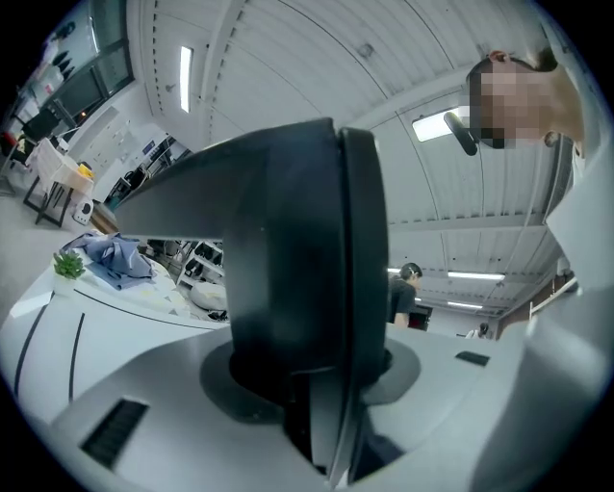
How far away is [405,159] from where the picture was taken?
145.1 centimetres

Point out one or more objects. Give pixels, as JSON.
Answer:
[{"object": "telephone", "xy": [287, 270]}]

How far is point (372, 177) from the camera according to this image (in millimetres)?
83

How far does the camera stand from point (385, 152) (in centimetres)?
151.7

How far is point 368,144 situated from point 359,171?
25mm

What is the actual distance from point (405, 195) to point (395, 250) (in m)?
1.865

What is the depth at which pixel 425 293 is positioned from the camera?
16.168ft

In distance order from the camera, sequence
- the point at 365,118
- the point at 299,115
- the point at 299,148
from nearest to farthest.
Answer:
the point at 299,148 → the point at 365,118 → the point at 299,115

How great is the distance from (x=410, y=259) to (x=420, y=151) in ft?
9.738

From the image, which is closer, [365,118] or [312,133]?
[312,133]

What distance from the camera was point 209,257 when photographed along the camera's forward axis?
8.100 ft

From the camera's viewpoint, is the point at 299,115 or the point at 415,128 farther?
the point at 299,115

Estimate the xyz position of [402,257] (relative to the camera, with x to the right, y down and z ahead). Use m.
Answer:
(2.569, 0.308, 3.497)

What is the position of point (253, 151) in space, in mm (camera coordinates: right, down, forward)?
(-35, -63, 84)

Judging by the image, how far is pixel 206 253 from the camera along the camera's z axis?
7.977 ft

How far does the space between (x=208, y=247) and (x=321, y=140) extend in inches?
118.78

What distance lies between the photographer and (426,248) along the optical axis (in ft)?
8.965

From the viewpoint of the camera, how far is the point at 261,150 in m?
0.084
